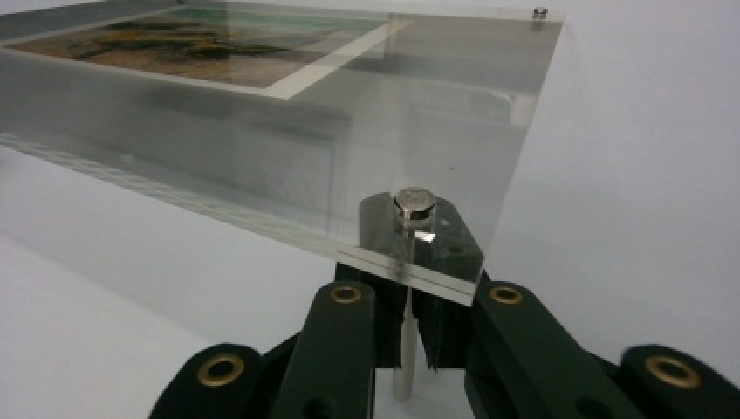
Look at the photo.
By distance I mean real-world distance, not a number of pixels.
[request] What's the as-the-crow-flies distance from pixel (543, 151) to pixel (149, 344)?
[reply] The distance is about 0.174 m.
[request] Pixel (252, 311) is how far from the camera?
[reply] Looks like 0.136 m.
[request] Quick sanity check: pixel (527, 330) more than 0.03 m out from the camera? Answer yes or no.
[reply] yes
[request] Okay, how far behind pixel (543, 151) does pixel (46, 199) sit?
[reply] by 0.025 m
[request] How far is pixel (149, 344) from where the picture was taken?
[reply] 0.133 m from the camera.
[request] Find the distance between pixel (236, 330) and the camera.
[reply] Estimated at 0.132 m.
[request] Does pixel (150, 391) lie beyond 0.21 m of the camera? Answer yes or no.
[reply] no
